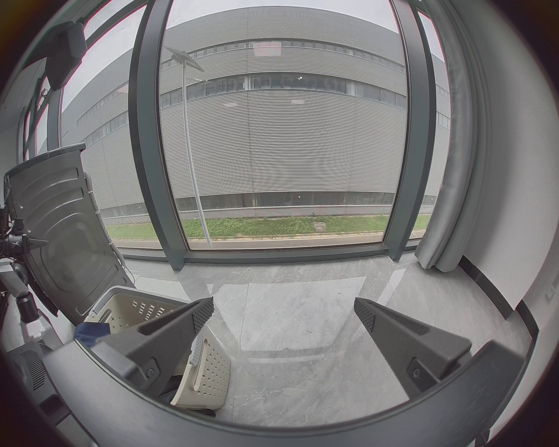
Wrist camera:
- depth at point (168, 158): 27 in
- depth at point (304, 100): 24 in
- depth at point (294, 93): 23 in
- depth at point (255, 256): 36 in
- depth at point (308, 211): 35 in
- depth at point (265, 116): 25 in
